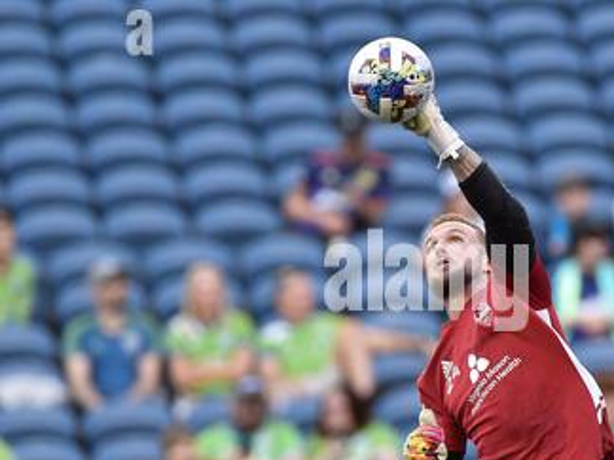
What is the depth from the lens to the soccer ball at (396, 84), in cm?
691.4
